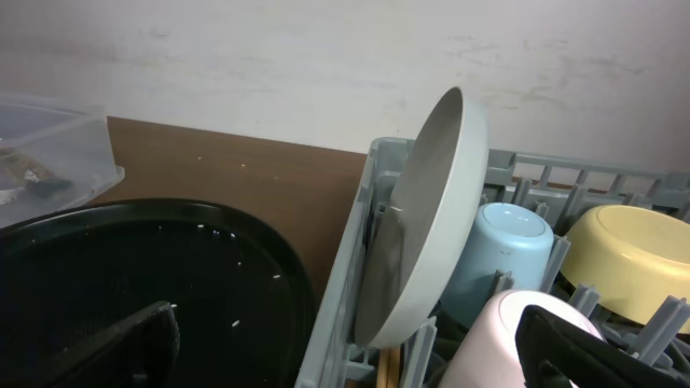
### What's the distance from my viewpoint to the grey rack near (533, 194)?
Approx. 414 millimeters.

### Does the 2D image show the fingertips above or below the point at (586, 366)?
Above.

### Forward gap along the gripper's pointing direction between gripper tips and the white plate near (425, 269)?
Approx. 62 millimeters.

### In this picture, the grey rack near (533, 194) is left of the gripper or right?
Right.

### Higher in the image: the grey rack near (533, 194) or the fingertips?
The grey rack near (533, 194).

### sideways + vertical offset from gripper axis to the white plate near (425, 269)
Right 39 millimeters, down 30 millimeters.

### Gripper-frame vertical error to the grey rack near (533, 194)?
Down 103 millimeters.

